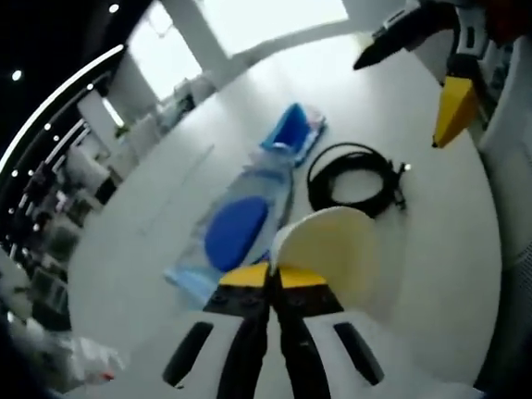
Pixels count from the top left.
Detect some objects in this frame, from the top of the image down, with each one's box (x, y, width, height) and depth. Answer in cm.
1. blue plastic packet: [260, 103, 67, 64], 33.8 cm
2. black coiled cable: [306, 143, 100, 75], 23.3 cm
3. clear plastic bag: [164, 144, 131, 164], 27.9 cm
4. blue oval object: [204, 196, 65, 76], 23.0 cm

